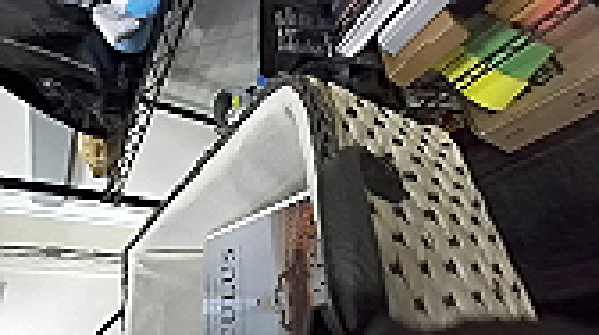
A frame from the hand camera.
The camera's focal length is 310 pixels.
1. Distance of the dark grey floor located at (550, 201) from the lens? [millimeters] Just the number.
827
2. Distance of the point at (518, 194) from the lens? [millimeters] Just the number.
892
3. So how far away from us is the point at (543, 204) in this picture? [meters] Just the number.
0.84
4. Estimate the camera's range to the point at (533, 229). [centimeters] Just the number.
85
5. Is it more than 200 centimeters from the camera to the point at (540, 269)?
no
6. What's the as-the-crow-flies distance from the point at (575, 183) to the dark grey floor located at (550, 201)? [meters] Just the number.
0.07
